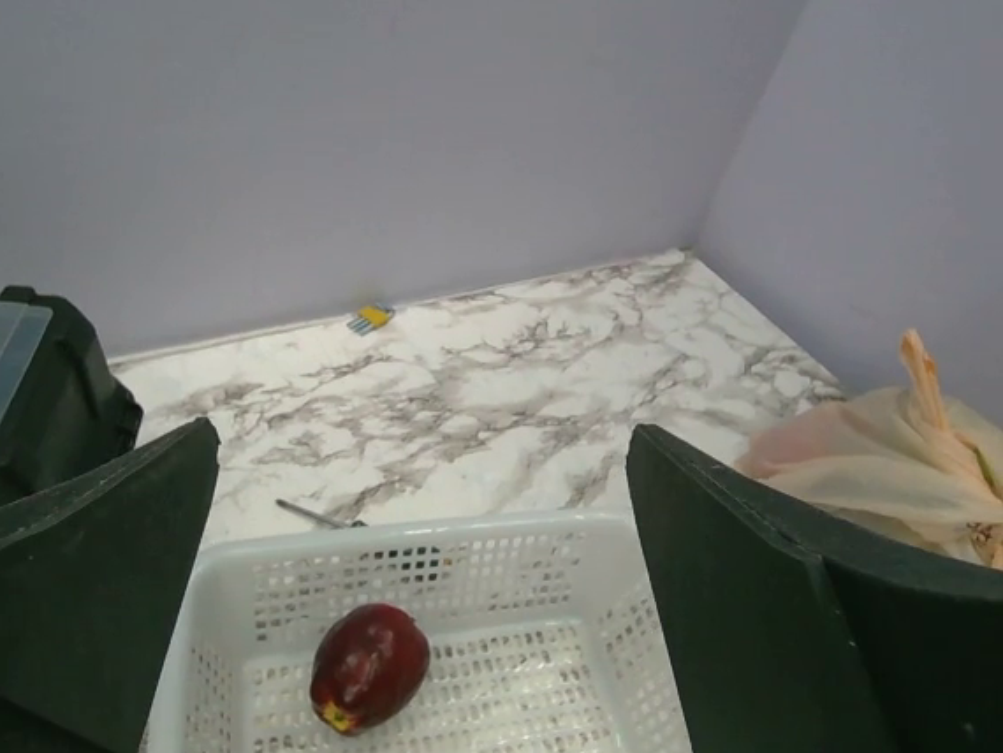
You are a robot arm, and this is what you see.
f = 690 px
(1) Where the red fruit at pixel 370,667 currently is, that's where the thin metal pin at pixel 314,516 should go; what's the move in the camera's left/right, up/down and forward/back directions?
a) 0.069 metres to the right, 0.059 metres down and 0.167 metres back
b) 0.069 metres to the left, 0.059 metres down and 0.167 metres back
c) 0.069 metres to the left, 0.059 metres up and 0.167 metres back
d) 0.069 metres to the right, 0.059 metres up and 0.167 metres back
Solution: a
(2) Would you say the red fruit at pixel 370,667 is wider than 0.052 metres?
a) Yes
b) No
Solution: a
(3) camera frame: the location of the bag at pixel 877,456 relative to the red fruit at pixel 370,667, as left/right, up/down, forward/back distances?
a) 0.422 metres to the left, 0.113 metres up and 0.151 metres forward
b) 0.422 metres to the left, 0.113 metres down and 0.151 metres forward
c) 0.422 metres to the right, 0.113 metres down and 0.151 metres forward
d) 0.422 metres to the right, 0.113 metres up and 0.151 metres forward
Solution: d
